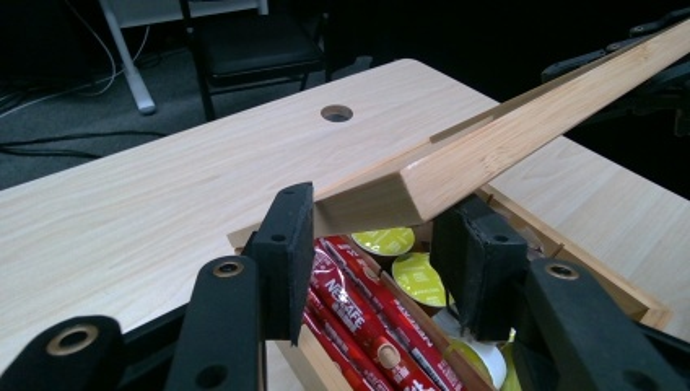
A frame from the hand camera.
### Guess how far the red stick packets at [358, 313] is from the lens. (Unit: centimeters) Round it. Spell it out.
twenty-three centimetres

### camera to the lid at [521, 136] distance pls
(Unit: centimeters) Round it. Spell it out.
ten centimetres

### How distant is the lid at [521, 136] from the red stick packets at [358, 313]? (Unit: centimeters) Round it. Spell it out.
seventeen centimetres

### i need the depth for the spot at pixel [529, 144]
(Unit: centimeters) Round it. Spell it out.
ten centimetres

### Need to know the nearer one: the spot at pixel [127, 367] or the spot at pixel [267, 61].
the spot at pixel [127, 367]

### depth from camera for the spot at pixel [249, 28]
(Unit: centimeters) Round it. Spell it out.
one hundred twenty-six centimetres

